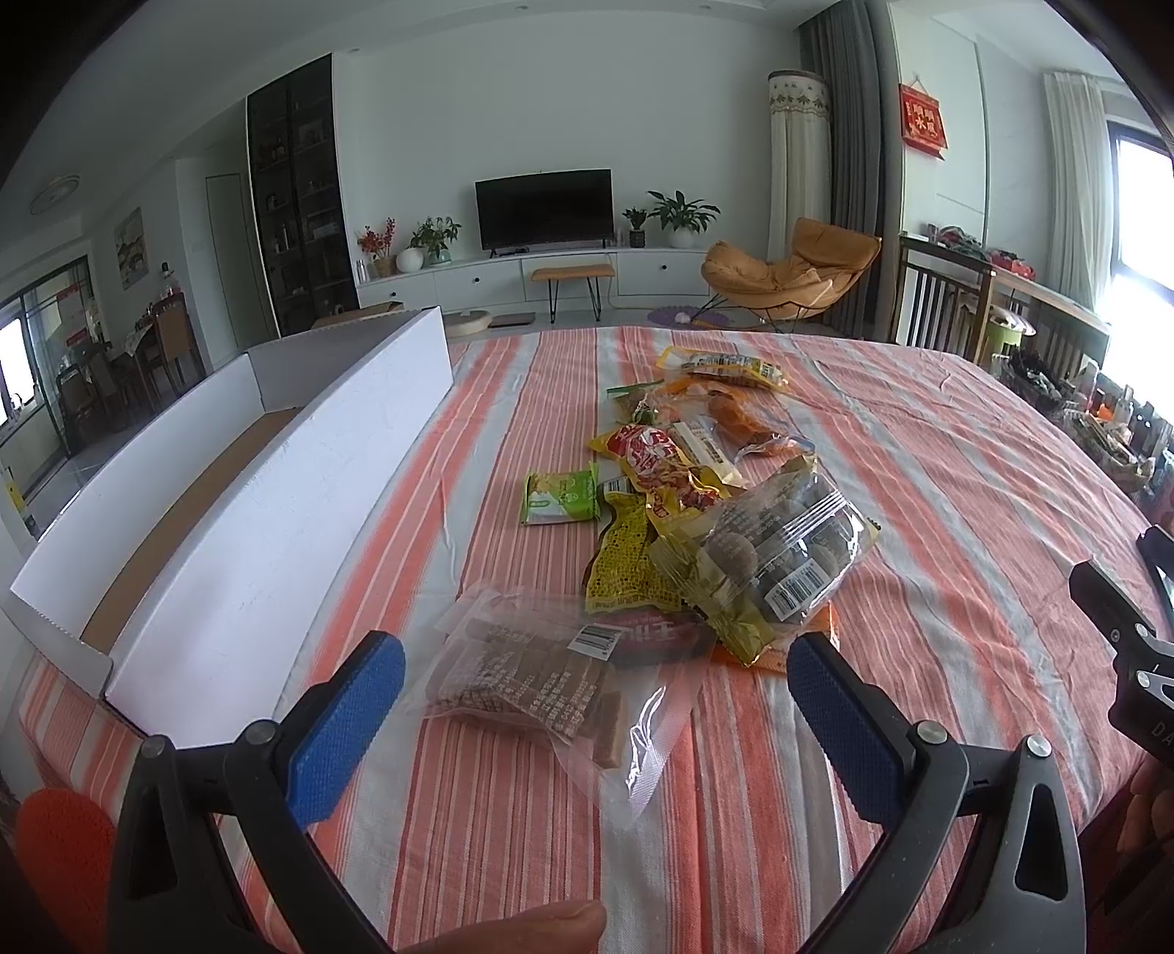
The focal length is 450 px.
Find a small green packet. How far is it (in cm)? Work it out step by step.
Location: (562, 497)
Edges: (523, 498), (596, 491)
Size in pixels = √((596 - 523)² + (498 - 491)²) = 73 px
Actual size ≈ 5.2 cm
Depth = focal length · actual size / size in pixels = 450 · 5.2 / 73 = 32.1 cm
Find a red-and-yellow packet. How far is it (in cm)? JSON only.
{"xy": [661, 463], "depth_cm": 30.8}
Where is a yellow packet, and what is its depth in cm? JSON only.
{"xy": [624, 566], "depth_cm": 25.0}
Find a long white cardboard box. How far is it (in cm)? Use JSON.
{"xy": [279, 500], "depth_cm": 21.2}
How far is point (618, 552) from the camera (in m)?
0.264
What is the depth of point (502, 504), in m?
0.327
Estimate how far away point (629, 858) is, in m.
0.139
